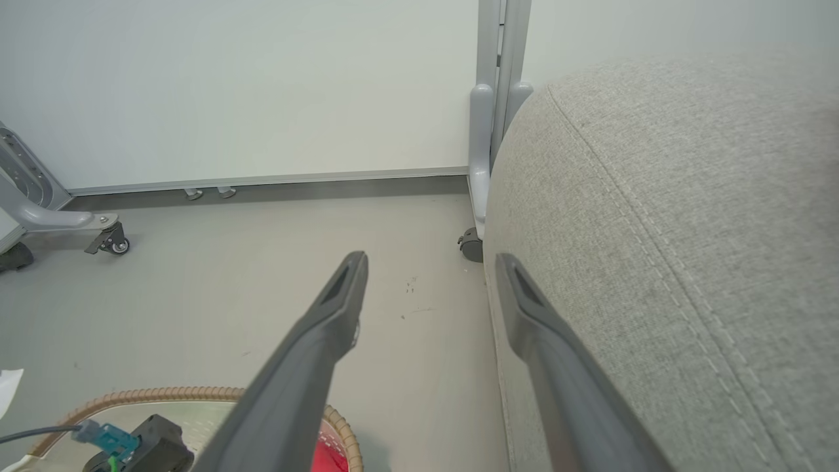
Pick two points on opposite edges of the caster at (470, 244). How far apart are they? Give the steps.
Actual size ≈ 5.8 cm
Opposite edges: (465, 233), (479, 262)
Size in pixels = √((479 − 465)² + (262 − 233)²) = 32 px
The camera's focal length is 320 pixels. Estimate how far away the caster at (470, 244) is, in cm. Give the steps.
Distance from the camera = focal length × actual size ÷ size in pixels = 320 × 5.8 ÷ 32 = 58.0 cm
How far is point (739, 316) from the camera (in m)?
0.108
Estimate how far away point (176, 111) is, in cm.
59.5
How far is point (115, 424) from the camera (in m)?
0.289
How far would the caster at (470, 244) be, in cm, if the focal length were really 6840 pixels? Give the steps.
Distance from the camera = focal length × actual size ÷ size in pixels = 6840 × 5.8 ÷ 32 = 1239.8 cm
